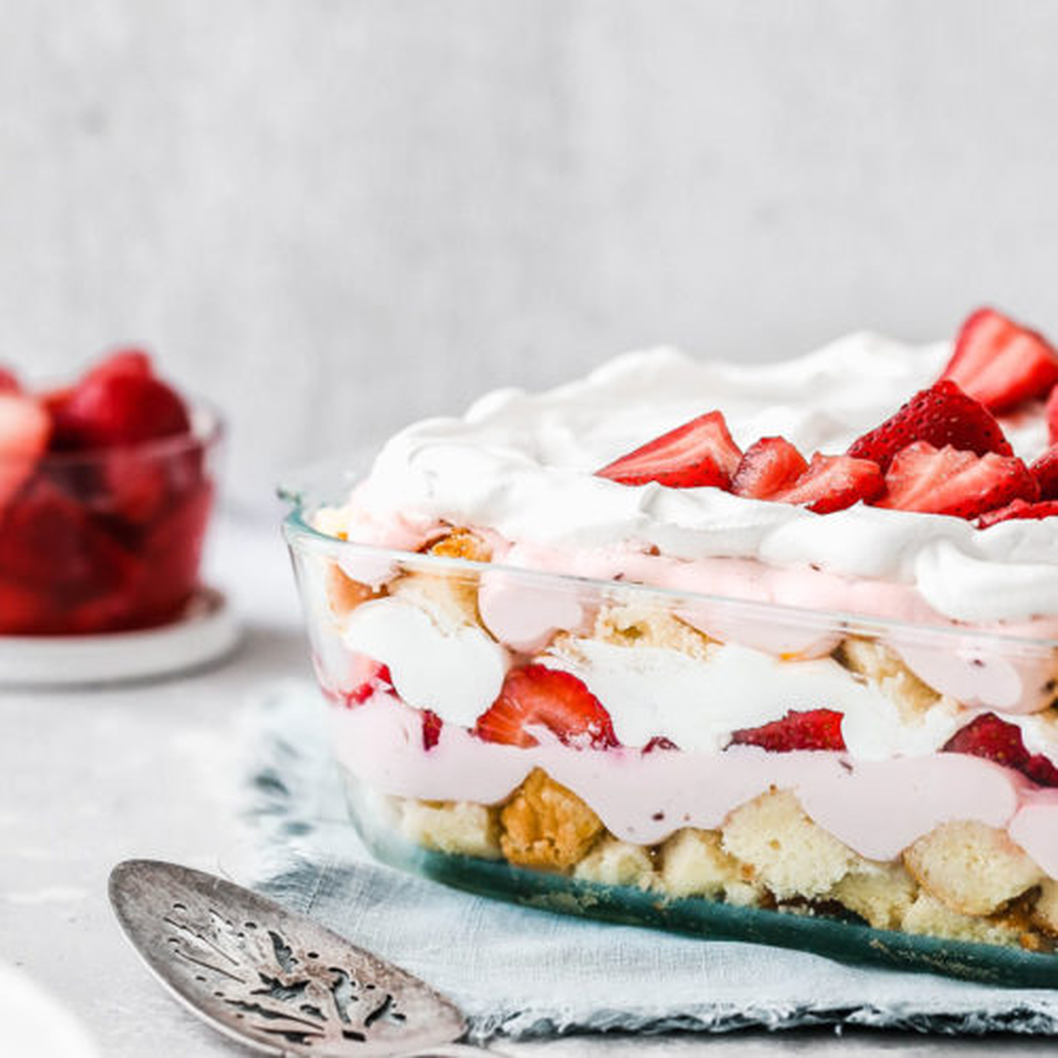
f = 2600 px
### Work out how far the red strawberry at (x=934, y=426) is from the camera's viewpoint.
around 51.1 cm

